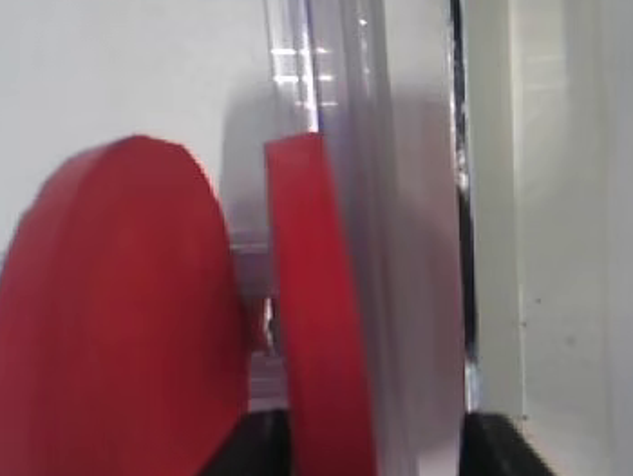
A string stretched from pixel (440,314) to pixel (371,312) would measure 1.4 cm.
Along the camera's viewing axis, pixel (371,312) is 17.8 cm out.
Relative to the camera, pixel (413,13) sits at a depth of 16.3 cm.
